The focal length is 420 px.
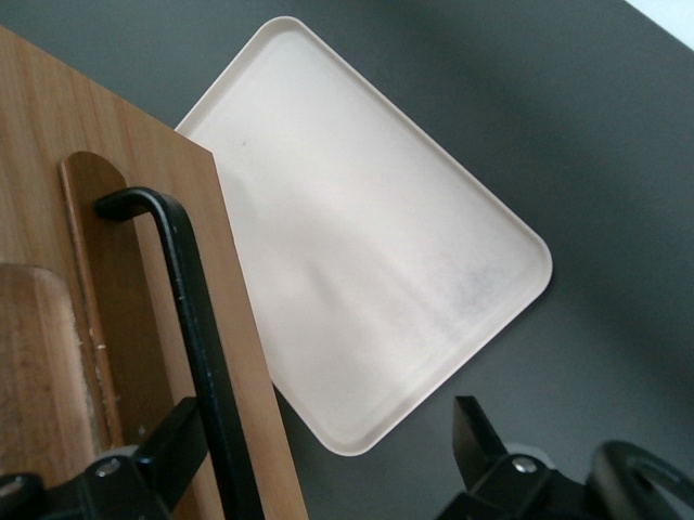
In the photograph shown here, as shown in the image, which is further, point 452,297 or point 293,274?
point 293,274

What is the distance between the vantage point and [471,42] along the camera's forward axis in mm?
383

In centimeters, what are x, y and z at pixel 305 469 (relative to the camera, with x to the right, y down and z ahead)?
(-4.6, 20.4, 40.5)

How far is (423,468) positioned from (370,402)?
0.244 feet

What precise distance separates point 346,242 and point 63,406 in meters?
0.298

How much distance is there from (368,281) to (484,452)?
0.295m

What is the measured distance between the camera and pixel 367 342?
39.4 centimetres

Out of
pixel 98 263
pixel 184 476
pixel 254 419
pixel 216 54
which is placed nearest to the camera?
pixel 184 476

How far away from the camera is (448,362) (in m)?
0.372

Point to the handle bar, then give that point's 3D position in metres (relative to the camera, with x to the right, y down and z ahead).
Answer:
[201,347], at (-0.050, 0.029, 0.139)

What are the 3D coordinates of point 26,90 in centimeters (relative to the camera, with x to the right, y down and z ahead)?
(-12.2, -6.4, 15.5)

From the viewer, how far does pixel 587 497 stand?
0.298 feet

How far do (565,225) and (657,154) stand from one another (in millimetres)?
90

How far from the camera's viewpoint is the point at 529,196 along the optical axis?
0.363 meters

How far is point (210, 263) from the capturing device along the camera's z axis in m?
0.230

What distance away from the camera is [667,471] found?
3.69 inches

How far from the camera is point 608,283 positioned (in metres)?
0.343

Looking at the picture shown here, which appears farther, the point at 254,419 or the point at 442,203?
the point at 442,203
